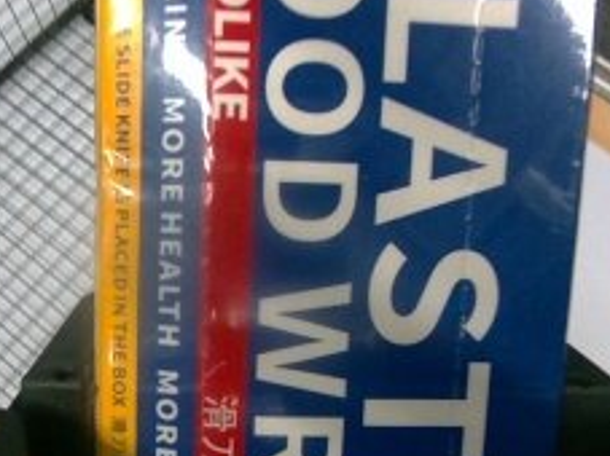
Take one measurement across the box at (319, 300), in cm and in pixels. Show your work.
Actual span ≈ 5.1 cm
Edges: (98, 300), (565, 300)
Apparent span = 565 - 98 = 467 px
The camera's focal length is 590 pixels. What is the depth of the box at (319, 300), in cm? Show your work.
Depth = focal length · actual span / apparent span = 590 · 5.1 / 467 = 6.4 cm
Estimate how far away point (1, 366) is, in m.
0.32
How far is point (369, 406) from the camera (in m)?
0.06
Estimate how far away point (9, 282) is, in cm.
32.8
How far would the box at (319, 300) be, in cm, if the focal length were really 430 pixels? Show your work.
Depth = focal length · actual span / apparent span = 430 · 5.1 / 467 = 4.7 cm
